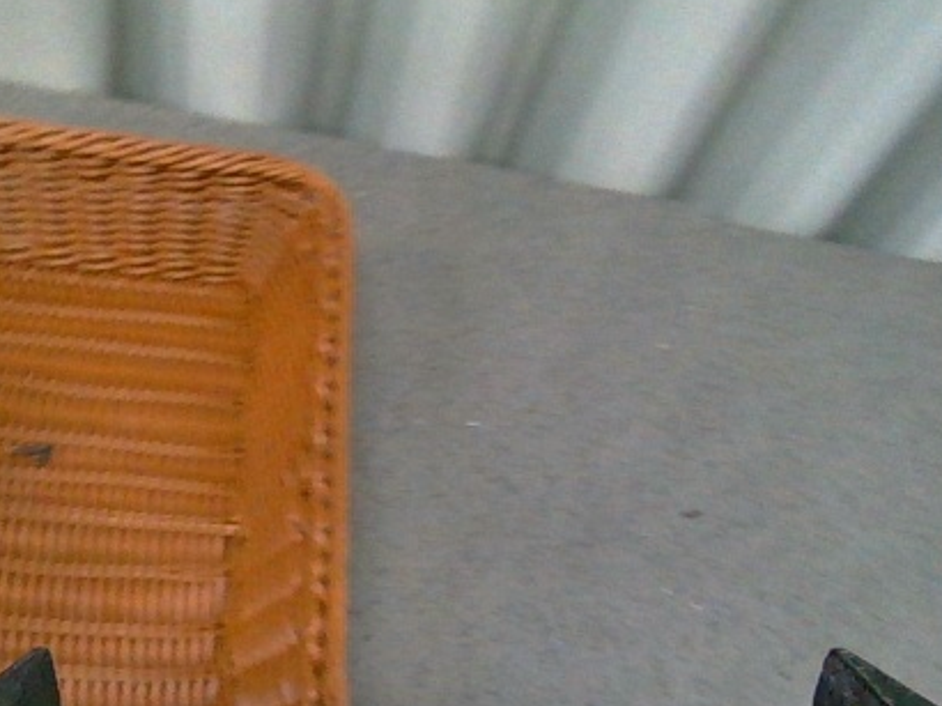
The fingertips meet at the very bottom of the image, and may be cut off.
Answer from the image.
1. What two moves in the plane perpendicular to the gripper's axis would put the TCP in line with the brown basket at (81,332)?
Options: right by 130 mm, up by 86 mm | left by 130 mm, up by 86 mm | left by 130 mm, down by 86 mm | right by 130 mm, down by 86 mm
left by 130 mm, down by 86 mm
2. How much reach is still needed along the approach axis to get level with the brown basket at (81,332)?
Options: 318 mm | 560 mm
318 mm
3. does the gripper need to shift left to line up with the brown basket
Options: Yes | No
Yes
